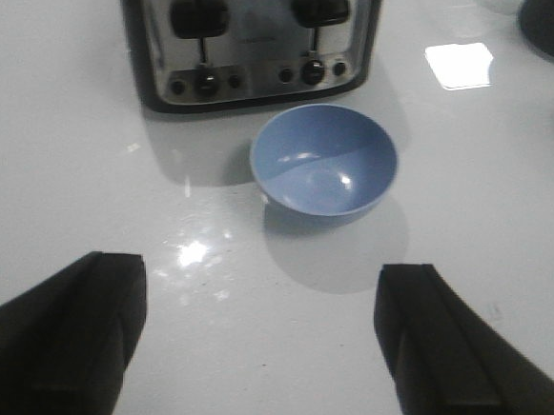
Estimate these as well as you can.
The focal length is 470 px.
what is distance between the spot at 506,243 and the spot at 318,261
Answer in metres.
Approx. 0.172 m

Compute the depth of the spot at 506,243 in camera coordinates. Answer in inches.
Approx. 17.1 in

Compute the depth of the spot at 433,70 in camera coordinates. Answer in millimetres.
Approx. 577 mm

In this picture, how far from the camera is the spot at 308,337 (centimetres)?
Approx. 38.3 cm

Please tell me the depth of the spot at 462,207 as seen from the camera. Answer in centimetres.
Approx. 45.7 cm

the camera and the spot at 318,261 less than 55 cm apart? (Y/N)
Y

